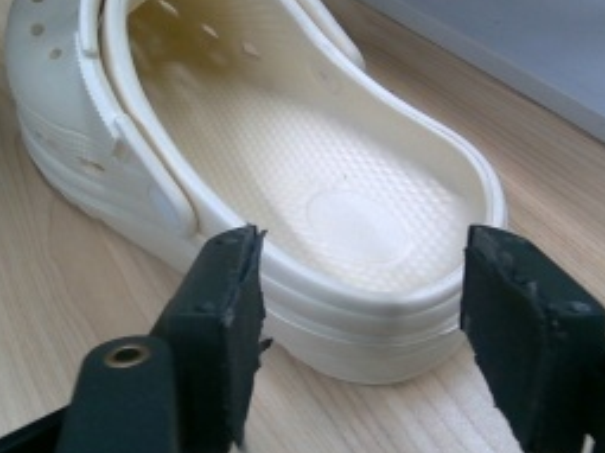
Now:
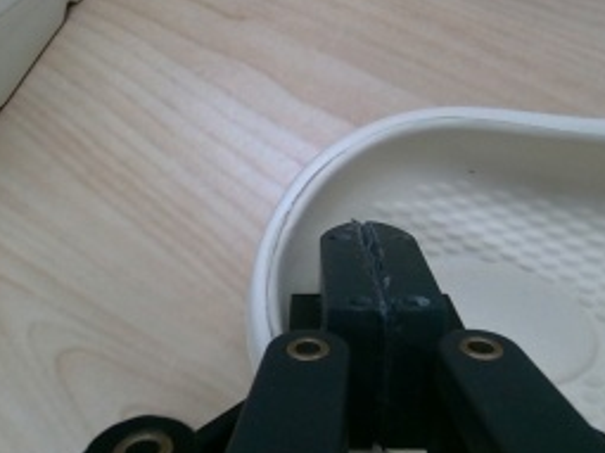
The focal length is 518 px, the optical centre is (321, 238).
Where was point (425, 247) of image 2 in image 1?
out of view
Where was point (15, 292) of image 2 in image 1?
hidden
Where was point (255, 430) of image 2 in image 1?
on the gripper
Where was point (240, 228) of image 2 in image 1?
out of view
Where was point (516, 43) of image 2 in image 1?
out of view
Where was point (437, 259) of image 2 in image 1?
out of view
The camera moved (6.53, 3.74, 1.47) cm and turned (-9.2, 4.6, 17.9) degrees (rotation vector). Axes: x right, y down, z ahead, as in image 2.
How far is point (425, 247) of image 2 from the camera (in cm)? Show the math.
In image 1: out of view, so can't triangulate
Estimated depth: about 13.6 cm
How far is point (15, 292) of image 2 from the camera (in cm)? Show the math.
In image 1: hidden, so can't triangulate
Estimated depth: about 16.9 cm
